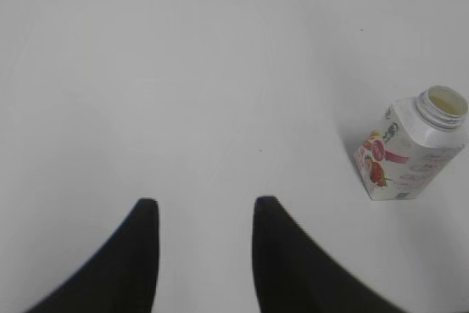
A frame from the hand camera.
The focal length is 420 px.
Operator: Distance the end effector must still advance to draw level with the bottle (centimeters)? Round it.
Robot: 22 cm
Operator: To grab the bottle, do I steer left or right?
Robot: right
